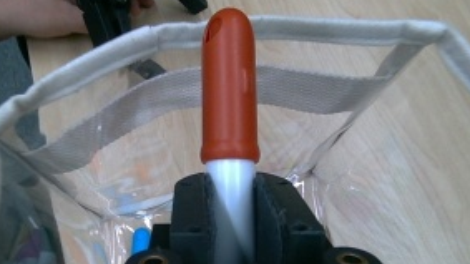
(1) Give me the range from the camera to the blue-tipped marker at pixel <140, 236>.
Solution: Depth: 31.1 cm.
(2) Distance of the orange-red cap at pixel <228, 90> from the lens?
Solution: Roughly 12.3 cm.
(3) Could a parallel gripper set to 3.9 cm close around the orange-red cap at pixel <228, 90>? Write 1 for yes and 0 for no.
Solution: 1
